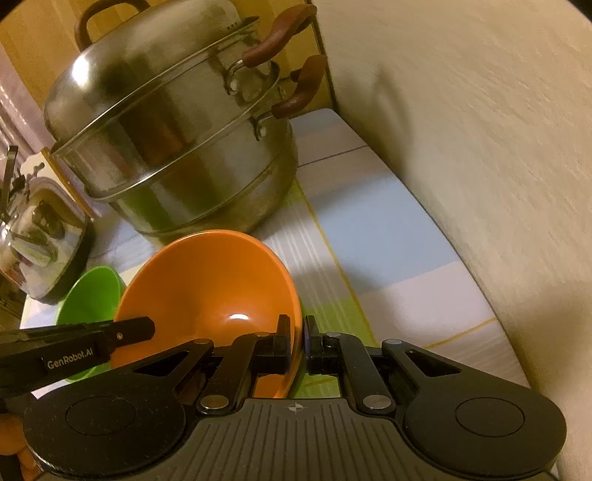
The spot at (330,148) is at a depth of 39.8 centimeters.
Measured from the camera, the spot at (69,160) is 19.2 centimeters away.
The actual distance between the spot at (101,272) and the spot at (93,215) is close to 32.6 centimeters.
In camera coordinates, the spot at (460,168) has a depth of 20.7 centimeters.
In camera coordinates, the spot at (240,161) has a depth of 25.3 centimeters.
From the lens, the spot at (440,166) is about 24.1 centimeters away.
